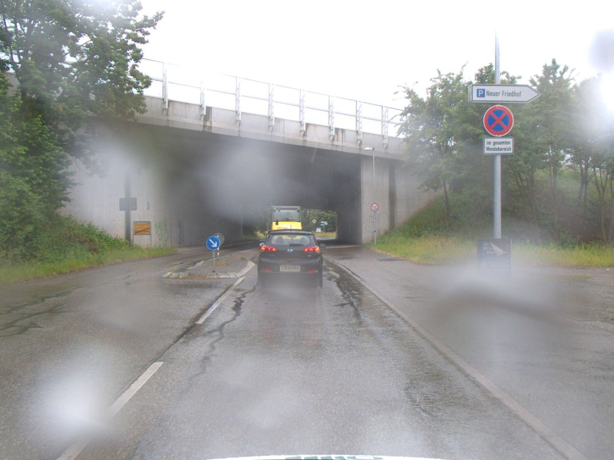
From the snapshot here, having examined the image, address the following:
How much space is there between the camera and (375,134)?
47.2 metres

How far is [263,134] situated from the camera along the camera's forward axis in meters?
41.9

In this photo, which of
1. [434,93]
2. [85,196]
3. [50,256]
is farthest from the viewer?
[85,196]

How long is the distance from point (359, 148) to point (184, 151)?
1295 centimetres

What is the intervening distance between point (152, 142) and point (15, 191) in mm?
22556

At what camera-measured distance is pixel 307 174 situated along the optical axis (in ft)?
189

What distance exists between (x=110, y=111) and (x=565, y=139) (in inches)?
916

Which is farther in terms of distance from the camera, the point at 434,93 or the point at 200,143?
the point at 200,143

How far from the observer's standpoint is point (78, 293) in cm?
1446

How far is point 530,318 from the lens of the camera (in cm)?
1052

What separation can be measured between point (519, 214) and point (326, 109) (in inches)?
621

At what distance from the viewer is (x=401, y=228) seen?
154ft

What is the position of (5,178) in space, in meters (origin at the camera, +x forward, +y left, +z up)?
(18.79, 9.19, 1.49)

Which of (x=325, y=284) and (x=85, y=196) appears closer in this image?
(x=325, y=284)

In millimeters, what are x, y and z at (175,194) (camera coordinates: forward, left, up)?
(46161, 9836, 2516)

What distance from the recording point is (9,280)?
16528 millimetres

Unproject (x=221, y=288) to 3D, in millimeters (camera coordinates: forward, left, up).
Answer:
(19157, 2627, -1721)

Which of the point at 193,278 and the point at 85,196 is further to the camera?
the point at 85,196

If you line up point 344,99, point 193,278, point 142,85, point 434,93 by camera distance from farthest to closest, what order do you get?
1. point 344,99
2. point 142,85
3. point 193,278
4. point 434,93

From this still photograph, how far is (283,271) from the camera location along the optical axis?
1540 cm

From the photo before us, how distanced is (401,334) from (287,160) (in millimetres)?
39832

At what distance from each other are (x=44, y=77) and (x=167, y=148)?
2061cm

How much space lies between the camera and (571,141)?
103 feet
